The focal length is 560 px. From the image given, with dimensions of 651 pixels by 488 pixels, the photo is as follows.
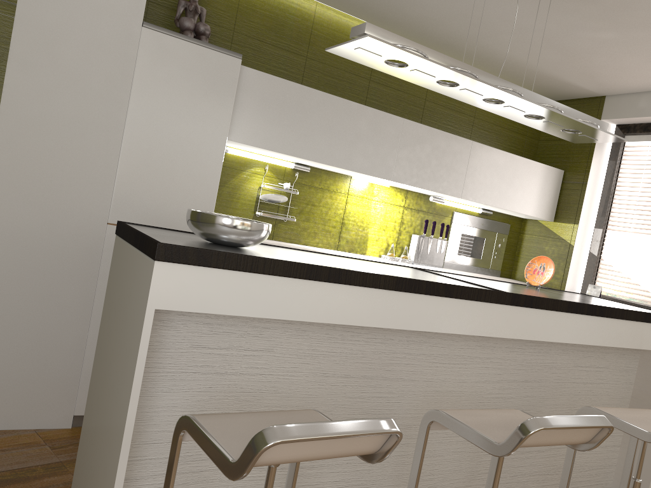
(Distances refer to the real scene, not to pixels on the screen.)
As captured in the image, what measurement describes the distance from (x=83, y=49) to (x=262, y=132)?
1045 mm

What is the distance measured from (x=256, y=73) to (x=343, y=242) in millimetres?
1390

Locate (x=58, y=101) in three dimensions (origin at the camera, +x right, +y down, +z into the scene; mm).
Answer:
(-1254, -668, 2651)

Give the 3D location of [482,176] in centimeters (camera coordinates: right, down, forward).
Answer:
(117, -50, 423)

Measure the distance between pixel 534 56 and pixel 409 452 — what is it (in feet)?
9.28

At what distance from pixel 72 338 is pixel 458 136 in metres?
2.83

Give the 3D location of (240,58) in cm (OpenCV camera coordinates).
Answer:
(-46, -100, 306)

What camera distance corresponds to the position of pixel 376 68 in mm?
2480

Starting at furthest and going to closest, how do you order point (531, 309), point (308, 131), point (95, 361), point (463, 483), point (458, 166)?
point (458, 166) > point (308, 131) > point (463, 483) > point (531, 309) > point (95, 361)

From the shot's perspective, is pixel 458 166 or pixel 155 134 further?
pixel 458 166

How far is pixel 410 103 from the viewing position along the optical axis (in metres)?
4.22

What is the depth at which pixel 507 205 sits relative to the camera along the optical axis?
14.4 feet

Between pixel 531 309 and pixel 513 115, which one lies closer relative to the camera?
pixel 531 309

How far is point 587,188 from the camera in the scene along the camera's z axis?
450cm

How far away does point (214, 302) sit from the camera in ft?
5.70

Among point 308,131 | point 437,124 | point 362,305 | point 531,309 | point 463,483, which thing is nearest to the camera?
point 362,305

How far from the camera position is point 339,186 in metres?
4.01

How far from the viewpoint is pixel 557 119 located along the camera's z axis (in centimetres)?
275

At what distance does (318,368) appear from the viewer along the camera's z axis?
2.20m

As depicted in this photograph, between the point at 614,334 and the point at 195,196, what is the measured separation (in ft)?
7.41

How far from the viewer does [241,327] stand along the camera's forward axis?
6.62 ft

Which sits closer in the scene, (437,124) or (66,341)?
(66,341)

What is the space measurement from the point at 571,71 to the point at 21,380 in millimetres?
3971
